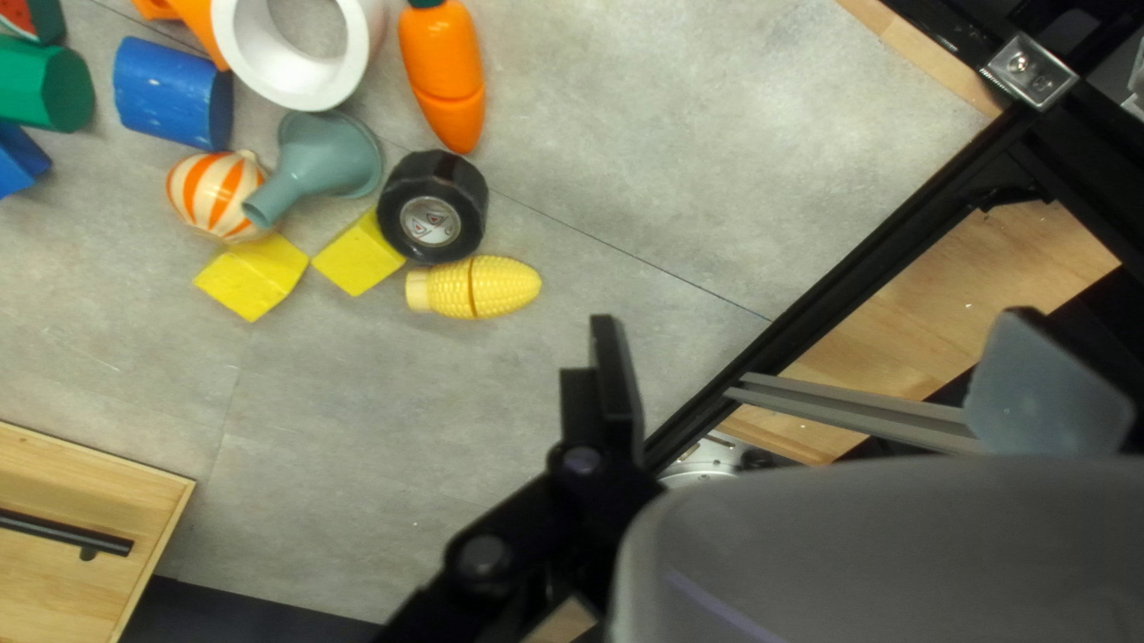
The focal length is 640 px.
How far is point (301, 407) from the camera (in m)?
0.503
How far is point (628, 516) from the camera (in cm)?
9.3
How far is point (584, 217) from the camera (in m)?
0.370
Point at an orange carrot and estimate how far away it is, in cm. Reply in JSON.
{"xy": [446, 77], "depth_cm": 28.4}
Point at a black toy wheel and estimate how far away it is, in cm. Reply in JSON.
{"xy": [432, 221], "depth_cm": 34.0}
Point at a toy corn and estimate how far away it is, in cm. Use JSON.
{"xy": [477, 287], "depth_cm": 36.7}
